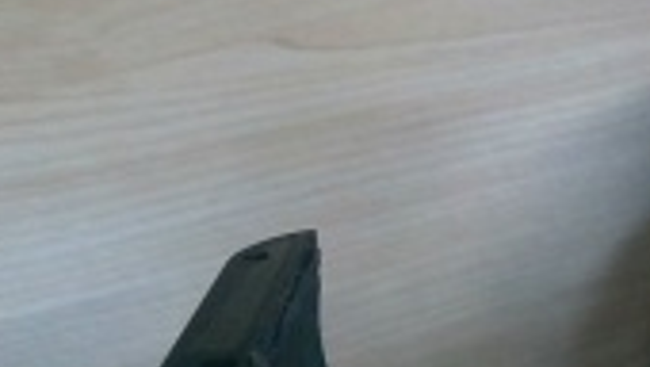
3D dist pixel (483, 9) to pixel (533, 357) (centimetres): 9.3
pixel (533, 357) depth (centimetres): 17.8
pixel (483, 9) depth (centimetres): 21.9
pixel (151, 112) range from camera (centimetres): 19.8
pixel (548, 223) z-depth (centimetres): 19.3
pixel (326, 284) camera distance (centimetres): 18.2
